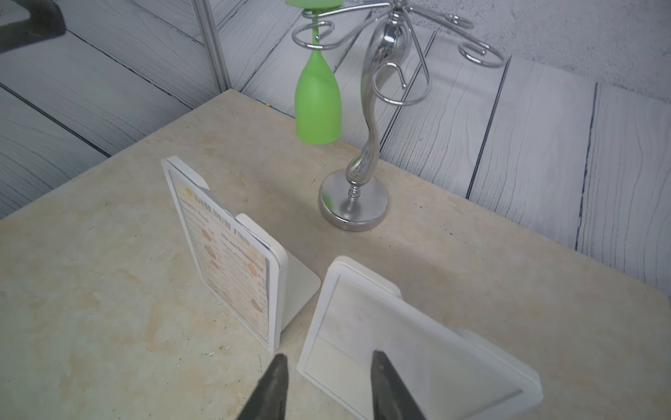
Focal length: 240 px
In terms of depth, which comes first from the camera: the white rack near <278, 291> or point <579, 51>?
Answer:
the white rack near <278, 291>
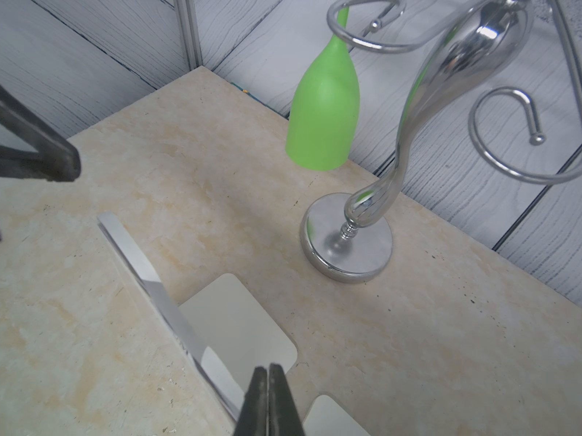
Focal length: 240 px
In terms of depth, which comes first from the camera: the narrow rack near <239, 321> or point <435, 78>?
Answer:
point <435, 78>
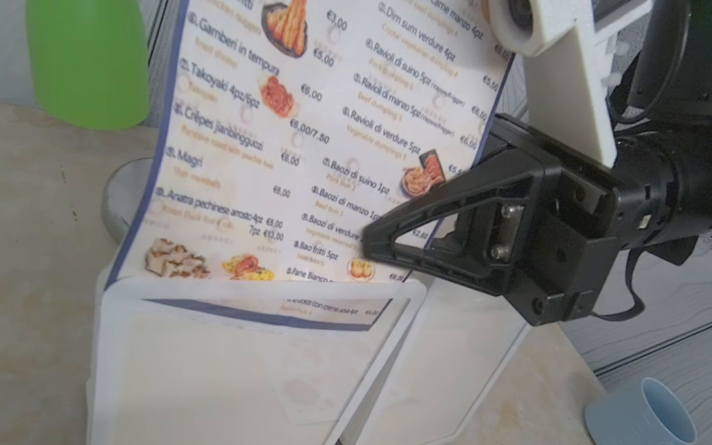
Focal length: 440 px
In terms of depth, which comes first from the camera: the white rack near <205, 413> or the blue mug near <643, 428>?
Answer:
the white rack
